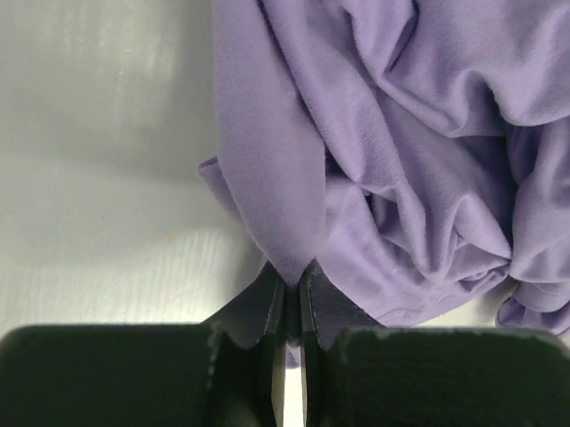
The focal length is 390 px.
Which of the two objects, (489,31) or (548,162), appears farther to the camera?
(548,162)

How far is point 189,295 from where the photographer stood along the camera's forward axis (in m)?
0.166

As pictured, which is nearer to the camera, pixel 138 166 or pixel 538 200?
pixel 138 166

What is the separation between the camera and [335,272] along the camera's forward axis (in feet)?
0.554

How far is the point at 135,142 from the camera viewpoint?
133 millimetres

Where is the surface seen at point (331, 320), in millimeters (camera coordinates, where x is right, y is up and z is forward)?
(9, -22, 78)

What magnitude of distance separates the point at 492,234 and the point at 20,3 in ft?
0.647

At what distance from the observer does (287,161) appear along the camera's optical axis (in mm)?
129

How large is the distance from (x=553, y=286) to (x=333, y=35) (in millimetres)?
204

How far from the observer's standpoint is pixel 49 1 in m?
0.108

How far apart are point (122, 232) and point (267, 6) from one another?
0.094m

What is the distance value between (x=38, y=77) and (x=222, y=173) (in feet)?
0.198

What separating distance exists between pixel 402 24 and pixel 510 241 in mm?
126

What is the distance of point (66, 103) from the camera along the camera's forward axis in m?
0.119

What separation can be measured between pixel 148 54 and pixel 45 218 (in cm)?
6.5

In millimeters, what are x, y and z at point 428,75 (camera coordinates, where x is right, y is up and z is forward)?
(51, 49, 134)

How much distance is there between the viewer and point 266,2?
0.384ft

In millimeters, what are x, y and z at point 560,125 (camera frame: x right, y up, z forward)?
(112, 36, 151)

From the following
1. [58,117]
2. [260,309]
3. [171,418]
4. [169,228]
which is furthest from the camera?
[169,228]

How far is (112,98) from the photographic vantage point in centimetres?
12.4

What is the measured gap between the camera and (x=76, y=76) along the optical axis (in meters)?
0.118

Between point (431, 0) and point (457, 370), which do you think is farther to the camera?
point (431, 0)

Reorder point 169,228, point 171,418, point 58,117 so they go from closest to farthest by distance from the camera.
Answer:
point 171,418 < point 58,117 < point 169,228
